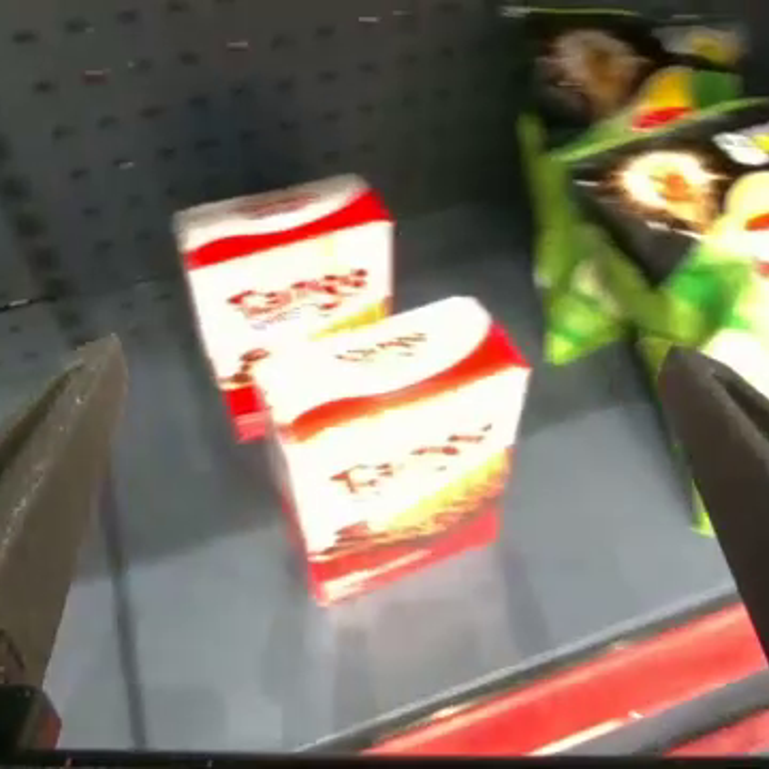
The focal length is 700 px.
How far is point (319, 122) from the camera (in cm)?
42.3
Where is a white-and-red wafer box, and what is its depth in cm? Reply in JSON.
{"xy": [287, 253], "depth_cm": 34.1}
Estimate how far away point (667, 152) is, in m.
0.36
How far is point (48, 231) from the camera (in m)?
0.41
